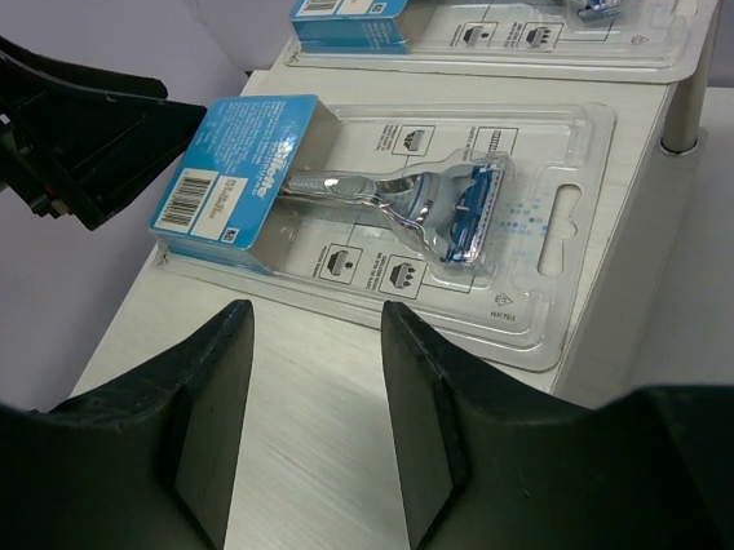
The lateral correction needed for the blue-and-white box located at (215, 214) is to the left.
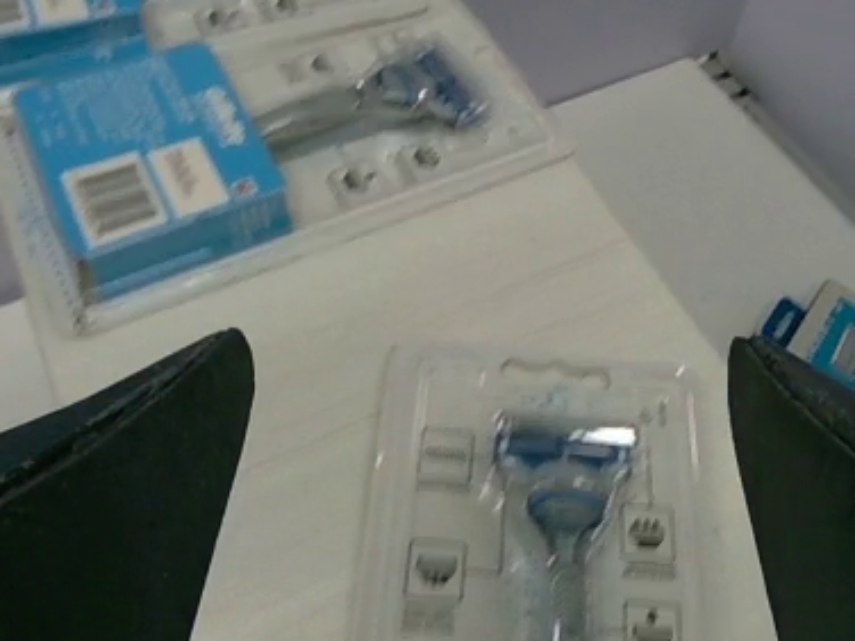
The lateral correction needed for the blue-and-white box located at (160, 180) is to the left.
